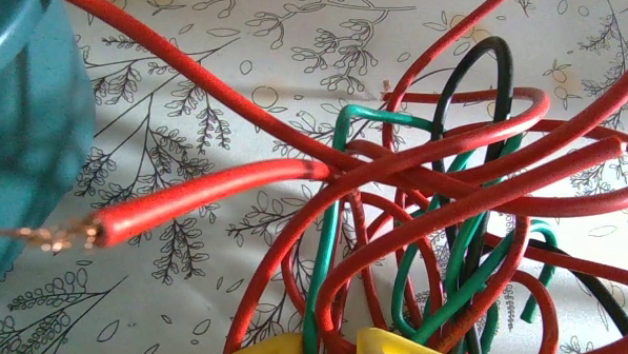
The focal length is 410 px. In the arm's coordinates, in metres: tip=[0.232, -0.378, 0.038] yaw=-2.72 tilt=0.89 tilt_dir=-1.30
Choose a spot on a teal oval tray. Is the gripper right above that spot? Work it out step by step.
Teal oval tray: pixel (24, 106)
Where the gripper would land: (330, 352)
Gap right in the picture ≈ -0.065 m
Gap up in the picture ≈ 0.043 m
Picture right, in the arm's axes = (cos(yaw), sin(yaw)) = (cos(-2.72), sin(-2.72)) = (-0.912, -0.409)
Picture up, in the arm's axes = (-sin(yaw), cos(yaw)) = (0.409, -0.912)
Move = gap right × picture right + gap up × picture up = -0.065 × (-0.912, -0.409) + 0.043 × (0.409, -0.912) = (0.077, -0.013) m
Goal = tip + move = (0.232, -0.378) + (0.077, -0.013) = (0.309, -0.391) m
Distance to move = √(0.077² + (-0.013)²) = 0.078 m
Lined up (within 0.02 m)? 0.078 ≥ 0.02, so no
